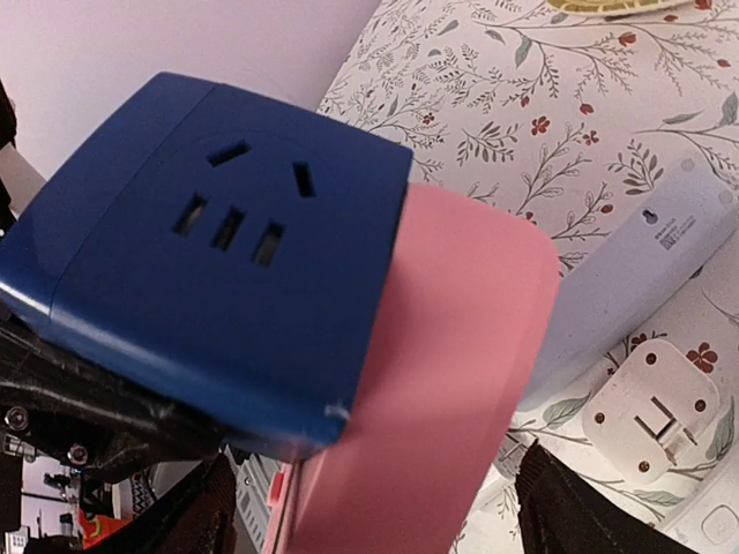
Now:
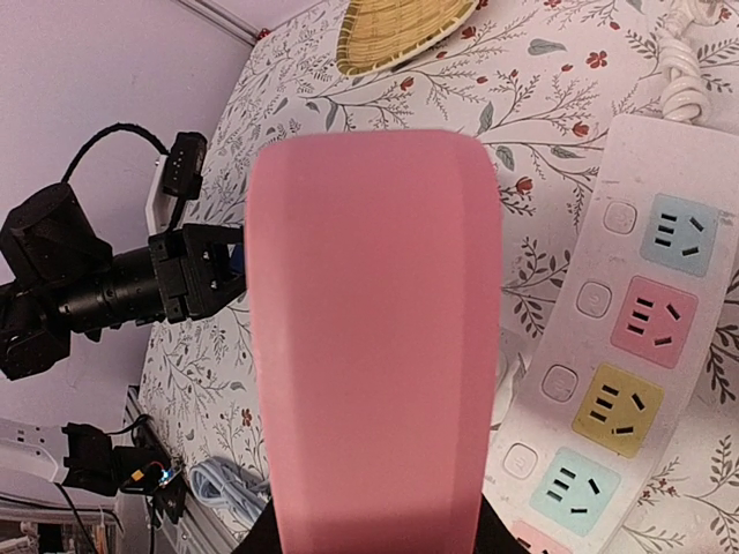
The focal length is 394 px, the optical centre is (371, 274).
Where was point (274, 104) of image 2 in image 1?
[438, 24]
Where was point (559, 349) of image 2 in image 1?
out of view
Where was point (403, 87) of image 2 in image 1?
[622, 41]
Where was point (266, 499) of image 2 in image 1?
hidden
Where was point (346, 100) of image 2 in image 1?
[544, 39]
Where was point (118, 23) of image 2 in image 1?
out of view
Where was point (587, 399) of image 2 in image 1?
out of view
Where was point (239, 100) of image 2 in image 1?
[388, 15]
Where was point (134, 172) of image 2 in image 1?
[255, 73]
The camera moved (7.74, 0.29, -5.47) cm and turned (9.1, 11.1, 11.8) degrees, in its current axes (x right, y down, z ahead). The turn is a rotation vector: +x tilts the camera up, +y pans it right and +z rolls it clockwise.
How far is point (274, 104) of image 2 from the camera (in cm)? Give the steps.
In image 1: (438, 24)
Lens distortion: too large to triangulate
Depth ≈ 49.7 cm
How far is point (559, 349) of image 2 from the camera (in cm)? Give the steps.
In image 1: out of view, so can't triangulate
Depth ≈ 16.7 cm
